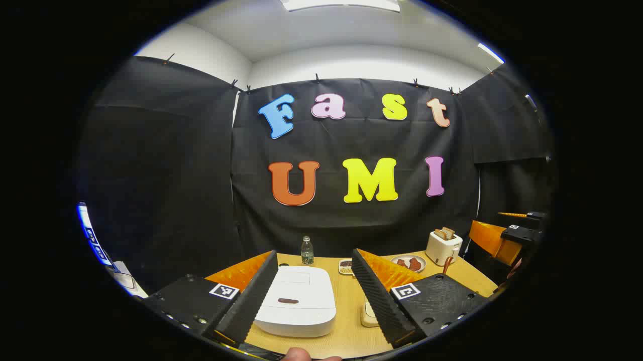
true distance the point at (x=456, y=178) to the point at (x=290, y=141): 43.6 inches
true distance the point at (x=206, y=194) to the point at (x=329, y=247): 31.4 inches
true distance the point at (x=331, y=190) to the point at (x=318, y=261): 17.9 inches
